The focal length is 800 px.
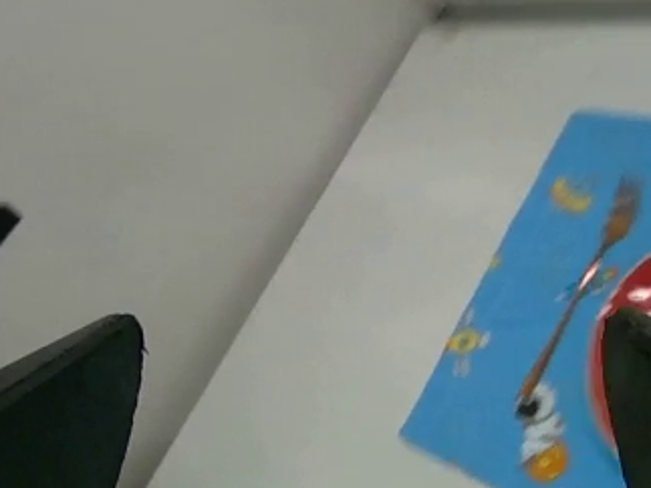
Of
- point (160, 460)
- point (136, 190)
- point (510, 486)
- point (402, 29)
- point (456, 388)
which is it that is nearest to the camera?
point (510, 486)

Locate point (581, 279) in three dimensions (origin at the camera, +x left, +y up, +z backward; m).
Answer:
(-0.224, -0.031, -0.681)

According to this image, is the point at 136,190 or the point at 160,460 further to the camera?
the point at 160,460

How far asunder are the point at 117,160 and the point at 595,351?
518 millimetres

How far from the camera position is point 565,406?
626 millimetres

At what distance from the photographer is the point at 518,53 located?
905 mm

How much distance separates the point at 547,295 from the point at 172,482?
1.513 ft

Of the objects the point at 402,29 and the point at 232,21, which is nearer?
the point at 232,21

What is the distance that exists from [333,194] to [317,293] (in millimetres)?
144

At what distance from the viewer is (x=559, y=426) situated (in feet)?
2.03

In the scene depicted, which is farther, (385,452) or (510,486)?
(385,452)

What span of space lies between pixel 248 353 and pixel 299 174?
0.744ft

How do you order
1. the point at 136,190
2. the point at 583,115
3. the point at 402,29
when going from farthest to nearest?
the point at 402,29 → the point at 136,190 → the point at 583,115

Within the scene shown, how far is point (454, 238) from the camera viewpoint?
809 mm

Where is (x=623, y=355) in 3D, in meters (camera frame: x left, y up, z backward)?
(-0.052, -0.019, -0.135)

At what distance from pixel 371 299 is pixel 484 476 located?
0.25 metres

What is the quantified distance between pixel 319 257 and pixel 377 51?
29.1 cm

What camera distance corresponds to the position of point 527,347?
0.68 metres

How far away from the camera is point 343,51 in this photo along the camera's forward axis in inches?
39.32

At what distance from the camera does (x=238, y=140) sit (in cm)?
93.2

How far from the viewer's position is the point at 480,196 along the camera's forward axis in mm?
818

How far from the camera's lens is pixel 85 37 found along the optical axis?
32.01 inches

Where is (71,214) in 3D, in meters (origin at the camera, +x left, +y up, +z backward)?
(0.256, 0.030, -0.834)
